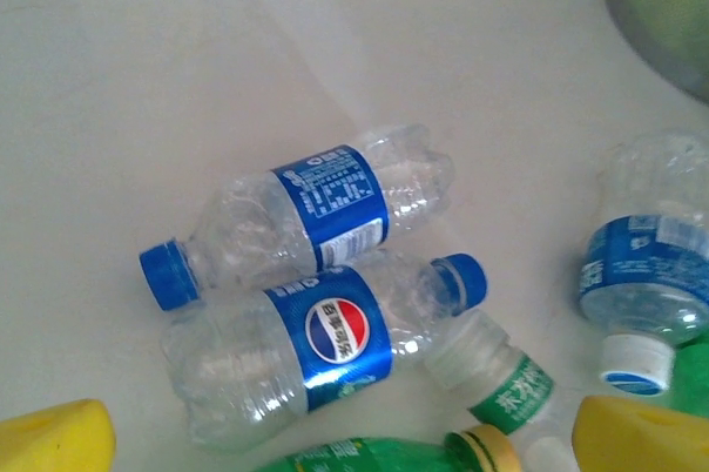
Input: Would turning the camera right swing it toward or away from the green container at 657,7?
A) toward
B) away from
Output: A) toward
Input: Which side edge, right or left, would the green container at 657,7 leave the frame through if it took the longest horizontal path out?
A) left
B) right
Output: A) left
